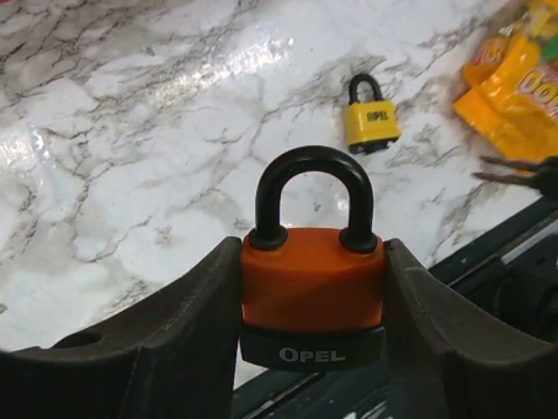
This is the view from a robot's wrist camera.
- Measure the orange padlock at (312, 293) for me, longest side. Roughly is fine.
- approx. 6 centimeters
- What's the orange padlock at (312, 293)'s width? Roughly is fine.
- approx. 4 centimeters
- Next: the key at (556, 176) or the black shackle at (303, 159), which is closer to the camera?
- the black shackle
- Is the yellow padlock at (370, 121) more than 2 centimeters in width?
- yes
